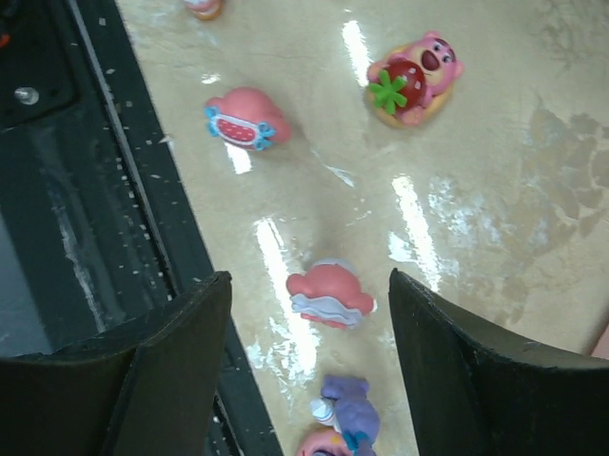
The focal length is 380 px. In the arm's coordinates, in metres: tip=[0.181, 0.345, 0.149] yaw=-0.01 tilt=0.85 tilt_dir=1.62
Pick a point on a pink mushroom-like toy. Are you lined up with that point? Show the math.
Pink mushroom-like toy: at (329, 294)
Going straight down, the gripper lands at: (323, 252)
Offset right in the image: about 0.006 m
Offset up in the image: about -0.022 m
Image right, in the arm's axes = (cos(yaw), sin(yaw)) = (cos(-0.01), sin(-0.01)) = (1.000, -0.010)
Image up, in the arm's axes = (-sin(yaw), cos(yaw)) = (0.010, 1.000)
Move = offset right * image right + offset up * image up = 0.006 * (1.000, -0.010) + (-0.022) * (0.010, 1.000) = (0.006, -0.022) m
Target = tip + move = (0.181, 0.345) + (0.006, -0.022) = (0.187, 0.323) m
Length of the move = sqrt(0.006^2 + (-0.022)^2) = 0.023 m
Lined up (within 0.02 m)? 0.023 >= 0.02, so no
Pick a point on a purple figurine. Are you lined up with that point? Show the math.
Purple figurine: at (347, 405)
Going straight down, the gripper lands at: (323, 252)
Offset right in the image: about 0.018 m
Offset up in the image: about -0.100 m
Image right, in the arm's axes = (cos(yaw), sin(yaw)) = (cos(-0.01), sin(-0.01)) = (1.000, -0.010)
Image up, in the arm's axes = (-sin(yaw), cos(yaw)) = (0.010, 1.000)
Move = offset right * image right + offset up * image up = 0.018 * (1.000, -0.010) + (-0.100) * (0.010, 1.000) = (0.017, -0.100) m
Target = tip + move = (0.181, 0.345) + (0.017, -0.100) = (0.198, 0.245) m
Length of the move = sqrt(0.017^2 + (-0.100)^2) = 0.101 m
Lined up (within 0.02 m)? 0.101 >= 0.02, so no
